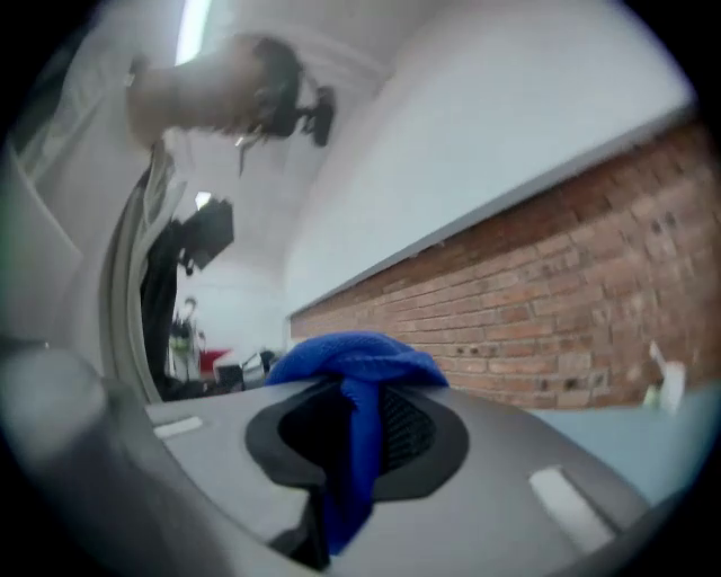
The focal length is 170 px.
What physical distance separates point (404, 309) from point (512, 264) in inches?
21.80

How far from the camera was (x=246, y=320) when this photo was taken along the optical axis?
3143mm

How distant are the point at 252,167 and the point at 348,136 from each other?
1.296 metres

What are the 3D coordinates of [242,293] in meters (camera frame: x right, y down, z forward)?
(-2.552, 0.150, 3.247)

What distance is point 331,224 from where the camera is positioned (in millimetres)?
1476

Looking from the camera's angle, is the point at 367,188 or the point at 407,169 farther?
the point at 367,188

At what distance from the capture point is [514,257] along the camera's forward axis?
47.5 centimetres

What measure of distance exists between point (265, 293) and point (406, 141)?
3.755 metres

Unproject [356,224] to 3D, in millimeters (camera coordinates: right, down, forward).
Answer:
(-30, -414, 1101)

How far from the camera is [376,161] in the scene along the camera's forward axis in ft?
3.076

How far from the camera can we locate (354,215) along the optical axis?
113.2cm

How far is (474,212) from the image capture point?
488mm

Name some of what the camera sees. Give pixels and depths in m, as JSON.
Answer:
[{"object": "cloth", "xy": [352, 366], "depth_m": 0.094}]

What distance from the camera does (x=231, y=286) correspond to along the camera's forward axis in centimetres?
314.8

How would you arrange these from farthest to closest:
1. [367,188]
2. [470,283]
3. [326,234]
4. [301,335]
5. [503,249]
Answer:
[301,335] → [326,234] → [367,188] → [470,283] → [503,249]

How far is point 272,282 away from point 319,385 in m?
4.082

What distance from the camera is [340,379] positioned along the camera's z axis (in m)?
0.092

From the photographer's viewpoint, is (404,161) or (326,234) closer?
(404,161)
